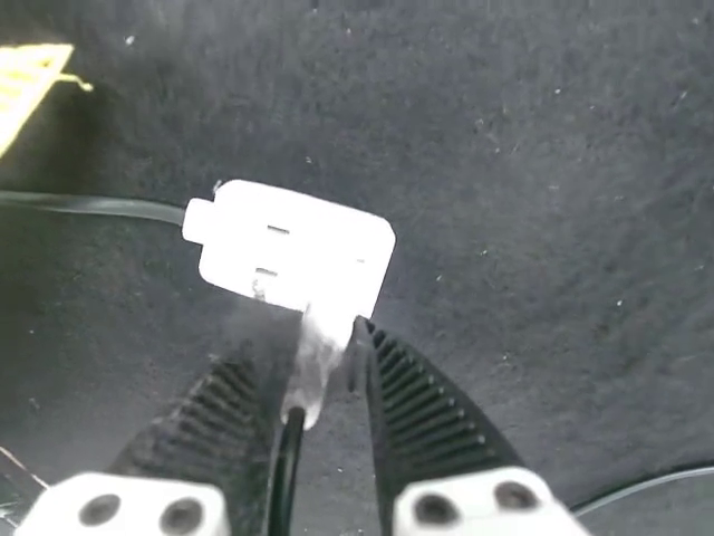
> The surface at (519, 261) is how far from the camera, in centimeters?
~13.7 cm
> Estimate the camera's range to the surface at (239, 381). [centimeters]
~10.5 cm
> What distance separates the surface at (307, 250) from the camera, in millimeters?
~130 mm
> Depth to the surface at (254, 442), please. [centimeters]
~9.2 cm
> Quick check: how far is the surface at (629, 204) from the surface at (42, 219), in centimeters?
~15.8 cm
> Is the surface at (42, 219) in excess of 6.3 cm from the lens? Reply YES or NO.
YES
